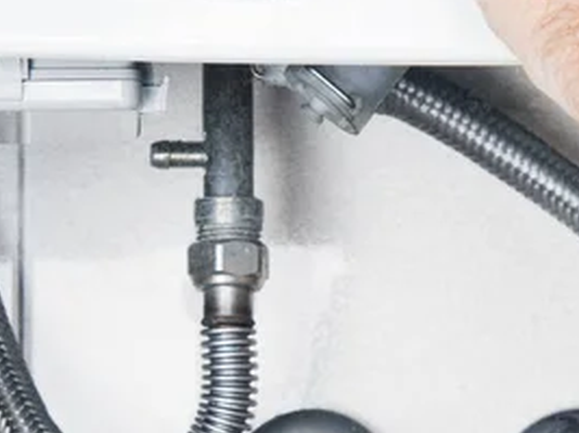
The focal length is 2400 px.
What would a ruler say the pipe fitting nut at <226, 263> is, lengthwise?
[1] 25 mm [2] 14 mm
1
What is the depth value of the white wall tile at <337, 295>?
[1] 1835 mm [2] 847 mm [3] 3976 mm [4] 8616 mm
2
